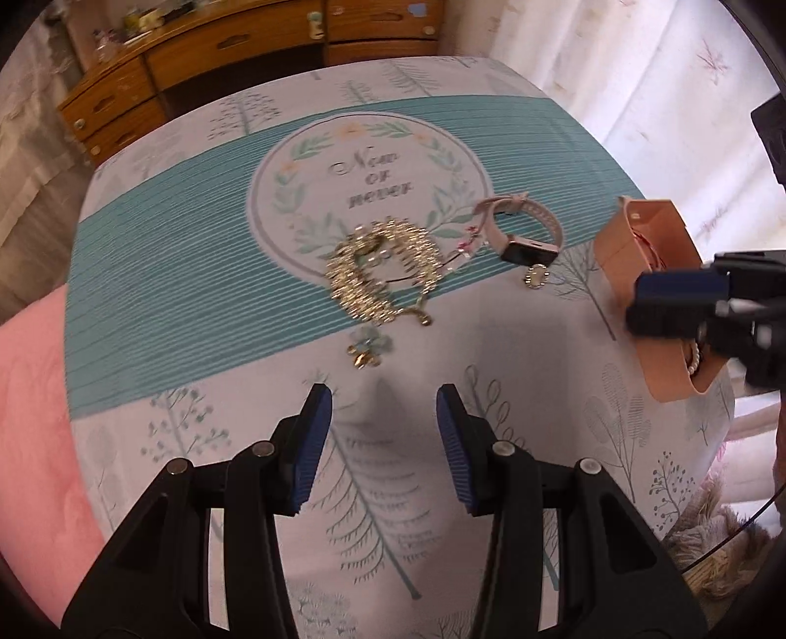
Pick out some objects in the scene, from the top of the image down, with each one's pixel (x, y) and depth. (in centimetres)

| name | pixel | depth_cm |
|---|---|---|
| pink smartwatch | [537, 256] | 19.4 |
| gold beaded bracelet | [364, 298] | 18.6 |

